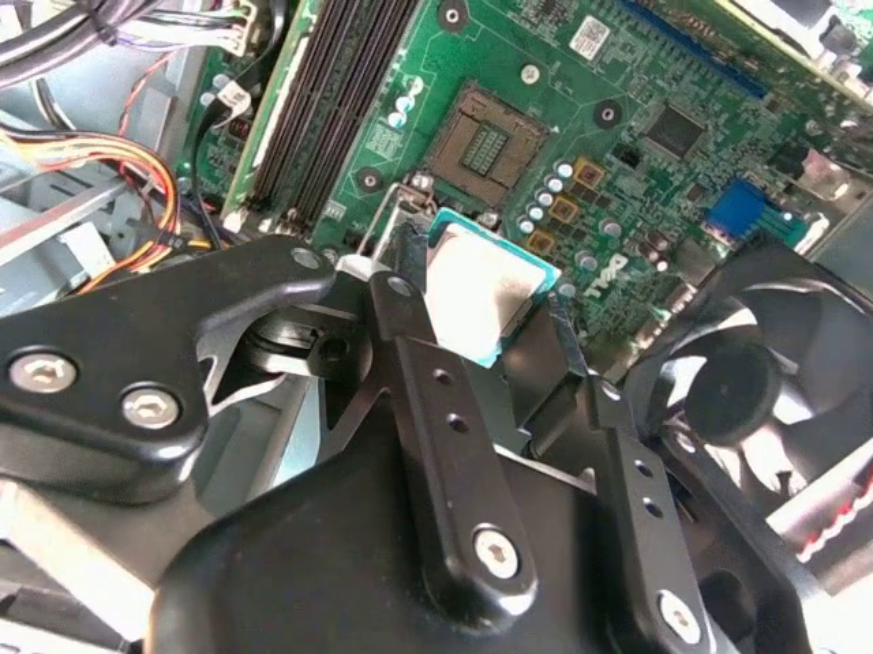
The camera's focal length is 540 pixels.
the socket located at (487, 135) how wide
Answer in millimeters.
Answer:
Maybe 42 millimeters.
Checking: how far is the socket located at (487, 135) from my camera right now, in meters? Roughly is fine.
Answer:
0.23 meters or so.
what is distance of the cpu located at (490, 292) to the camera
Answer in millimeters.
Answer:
Roughly 149 millimeters.
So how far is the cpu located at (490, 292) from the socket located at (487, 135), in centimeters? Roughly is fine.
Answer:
Somewhere around 11 centimeters.
